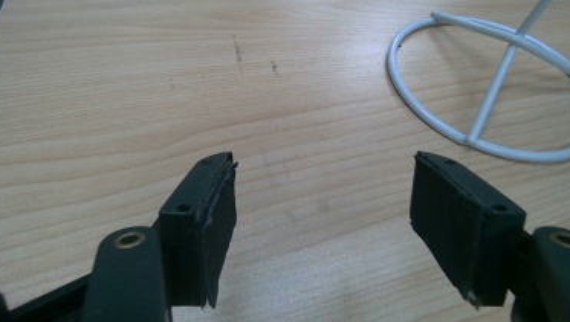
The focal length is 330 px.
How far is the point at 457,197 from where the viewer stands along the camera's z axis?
78 mm

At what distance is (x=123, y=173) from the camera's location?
0.161m

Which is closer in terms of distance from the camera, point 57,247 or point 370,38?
point 57,247

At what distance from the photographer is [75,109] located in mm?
182

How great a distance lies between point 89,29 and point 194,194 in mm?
208

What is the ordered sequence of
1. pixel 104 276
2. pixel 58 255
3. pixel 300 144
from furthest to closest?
pixel 300 144
pixel 58 255
pixel 104 276

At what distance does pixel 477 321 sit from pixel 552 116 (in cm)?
14.6

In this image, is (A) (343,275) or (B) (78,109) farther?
(B) (78,109)

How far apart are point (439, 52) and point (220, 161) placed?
20.3 centimetres

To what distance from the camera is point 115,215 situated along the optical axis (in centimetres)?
14.8

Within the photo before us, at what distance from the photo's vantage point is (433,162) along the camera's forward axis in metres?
0.092

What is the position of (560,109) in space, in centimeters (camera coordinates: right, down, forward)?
(17.5, -3.3, 20.7)

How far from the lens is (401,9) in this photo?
262 millimetres

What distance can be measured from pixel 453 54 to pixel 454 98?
1.85 inches

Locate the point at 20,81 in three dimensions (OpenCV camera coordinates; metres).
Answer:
(-0.152, -0.046, 0.191)

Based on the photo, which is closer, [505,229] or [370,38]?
[505,229]

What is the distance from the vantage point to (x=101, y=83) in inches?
7.65

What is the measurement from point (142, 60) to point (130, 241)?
17.2 centimetres

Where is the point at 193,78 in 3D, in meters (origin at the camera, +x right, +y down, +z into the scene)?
(-0.056, -0.050, 0.201)

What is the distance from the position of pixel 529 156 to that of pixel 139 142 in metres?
0.207

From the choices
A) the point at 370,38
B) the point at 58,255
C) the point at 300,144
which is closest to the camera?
the point at 58,255

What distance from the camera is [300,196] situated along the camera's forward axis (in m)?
0.159

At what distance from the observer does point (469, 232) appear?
0.073 meters
